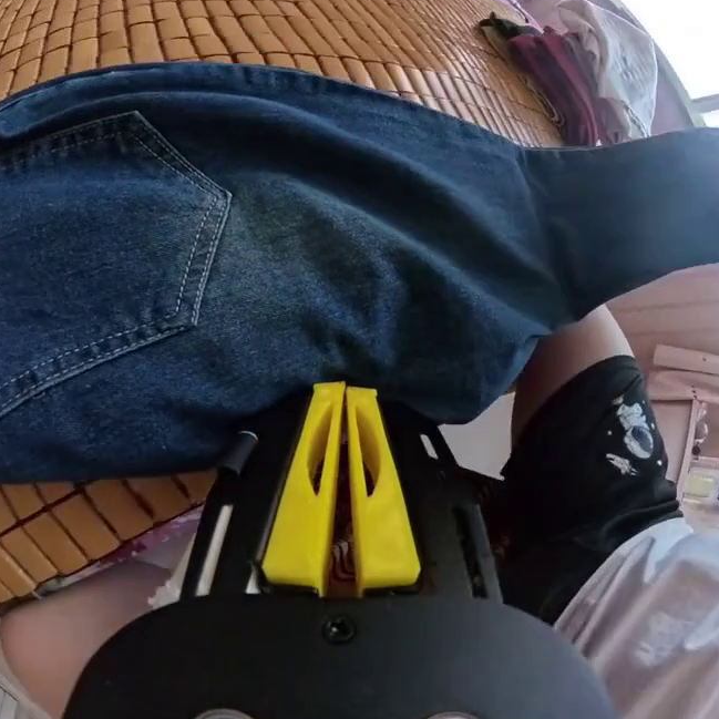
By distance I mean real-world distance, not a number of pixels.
- point-to-point distance pixel x=424, y=503–pixel x=557, y=532: 13.8 inches
- closer: pixel x=377, y=573 or pixel x=557, y=532: Pixel x=377, y=573
- pixel x=254, y=564 depth (from camera): 2.2 inches
- camera-to-pixel x=239, y=507 distance: 2.7 inches
